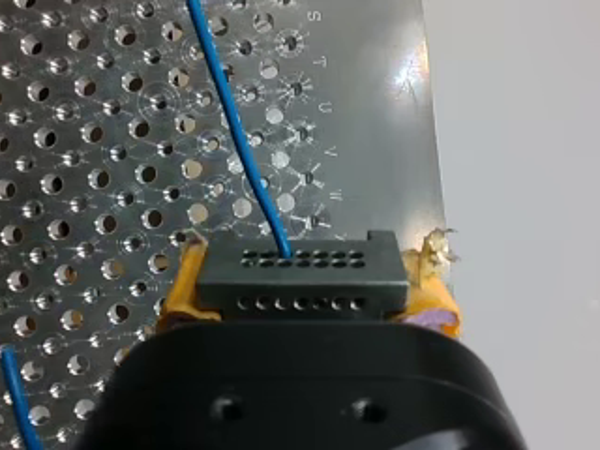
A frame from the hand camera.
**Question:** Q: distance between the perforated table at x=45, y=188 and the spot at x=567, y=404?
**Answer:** 0.261 m

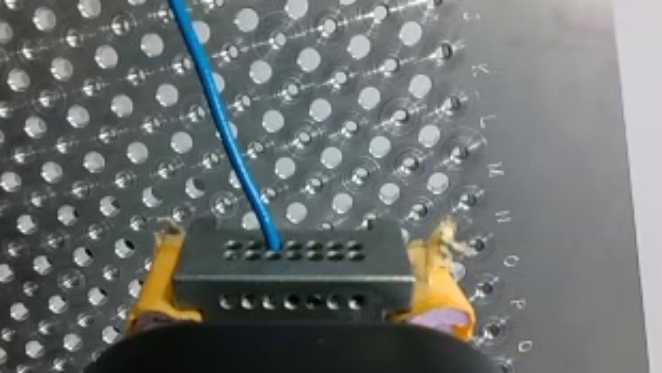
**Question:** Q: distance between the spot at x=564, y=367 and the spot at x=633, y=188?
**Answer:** 0.082 m

